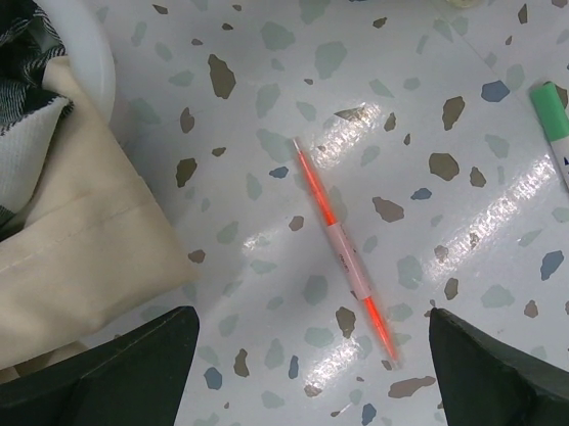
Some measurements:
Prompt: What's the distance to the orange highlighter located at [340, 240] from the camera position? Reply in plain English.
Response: The scene depth at the orange highlighter located at [340, 240] is 24.1cm.

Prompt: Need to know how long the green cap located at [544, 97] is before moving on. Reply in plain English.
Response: The overall length of the green cap located at [544, 97] works out to 3.1cm.

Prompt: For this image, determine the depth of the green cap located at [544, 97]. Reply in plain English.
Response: Judging by eye, the green cap located at [544, 97] is 21.8cm from the camera.

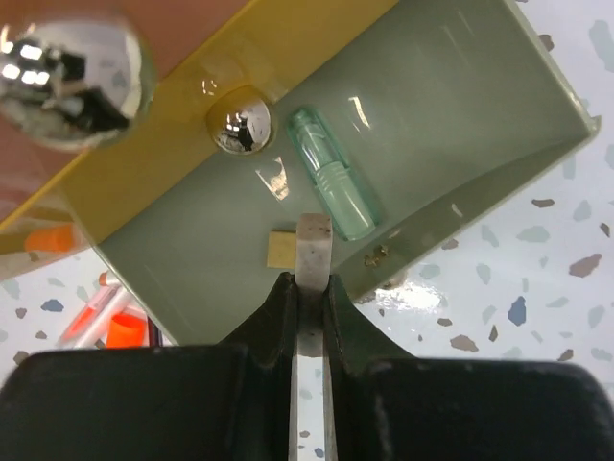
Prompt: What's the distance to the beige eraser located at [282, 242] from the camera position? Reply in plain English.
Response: The scene depth at the beige eraser located at [282, 242] is 23.1cm.

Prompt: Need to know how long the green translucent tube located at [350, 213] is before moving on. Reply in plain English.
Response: The overall length of the green translucent tube located at [350, 213] works out to 8.7cm.

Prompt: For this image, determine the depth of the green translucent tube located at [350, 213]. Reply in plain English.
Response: Judging by eye, the green translucent tube located at [350, 213] is 23.0cm from the camera.

